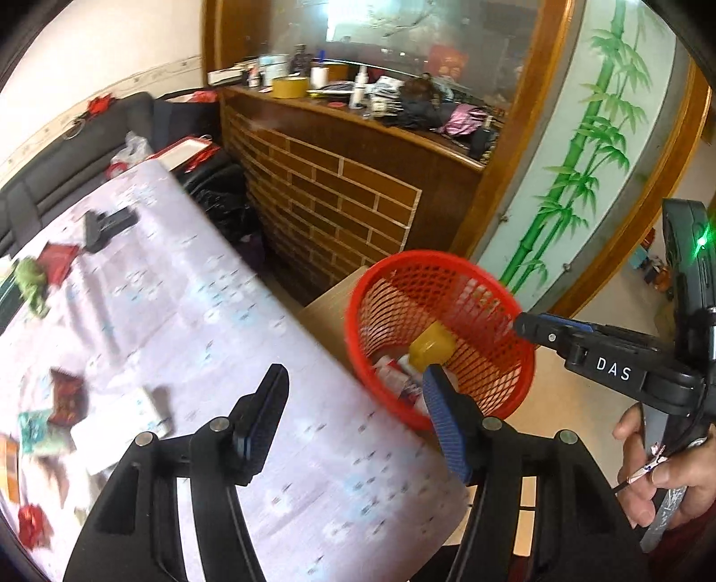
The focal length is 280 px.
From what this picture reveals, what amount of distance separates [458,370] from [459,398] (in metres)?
0.321

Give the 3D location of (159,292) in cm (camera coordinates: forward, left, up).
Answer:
(28.0, 24.6, 0.6)

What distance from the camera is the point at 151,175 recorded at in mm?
434

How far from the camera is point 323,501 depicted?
181 millimetres

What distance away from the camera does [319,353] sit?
27.0cm

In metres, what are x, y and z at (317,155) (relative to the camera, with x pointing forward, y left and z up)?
(0.626, 0.100, 0.358)

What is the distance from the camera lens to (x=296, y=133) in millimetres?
616

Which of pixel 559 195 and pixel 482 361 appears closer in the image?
pixel 482 361

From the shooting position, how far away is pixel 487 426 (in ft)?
0.234

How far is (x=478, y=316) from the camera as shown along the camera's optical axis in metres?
0.335

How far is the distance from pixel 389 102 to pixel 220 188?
777 mm

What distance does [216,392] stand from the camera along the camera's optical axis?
0.735ft

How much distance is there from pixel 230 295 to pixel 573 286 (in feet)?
1.800

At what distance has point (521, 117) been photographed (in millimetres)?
303

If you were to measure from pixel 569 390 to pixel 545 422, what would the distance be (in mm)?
278

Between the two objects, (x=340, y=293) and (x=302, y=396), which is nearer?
(x=302, y=396)

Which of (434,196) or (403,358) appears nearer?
(403,358)
